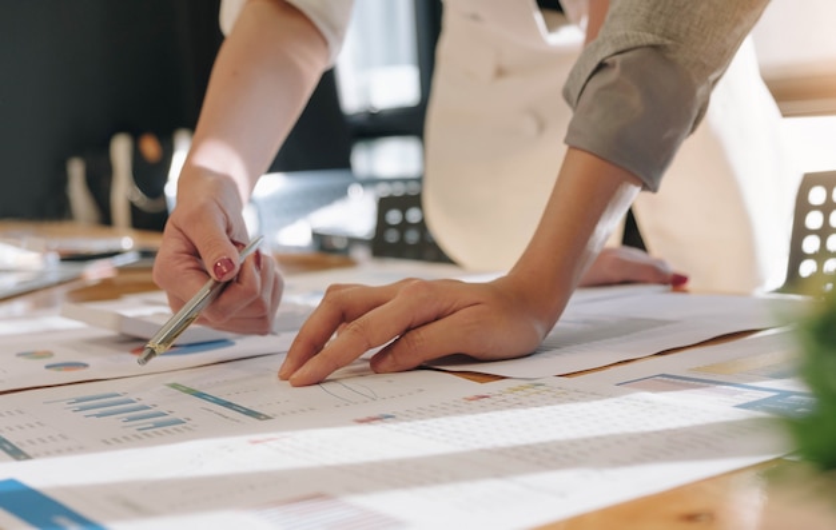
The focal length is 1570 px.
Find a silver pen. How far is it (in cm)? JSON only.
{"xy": [188, 313], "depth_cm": 103.4}
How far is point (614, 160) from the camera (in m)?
1.038
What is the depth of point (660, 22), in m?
1.041
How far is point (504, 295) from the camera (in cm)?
100.5
